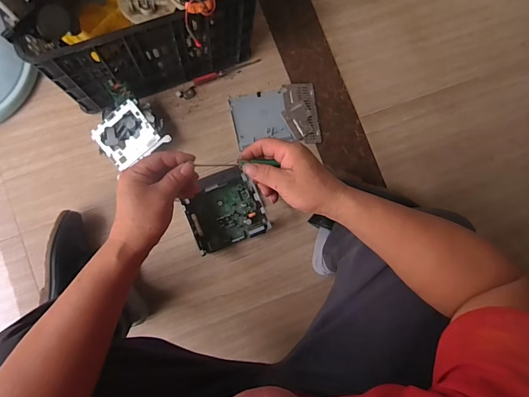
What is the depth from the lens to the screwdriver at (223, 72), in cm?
96.4
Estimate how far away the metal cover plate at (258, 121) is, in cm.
96.9
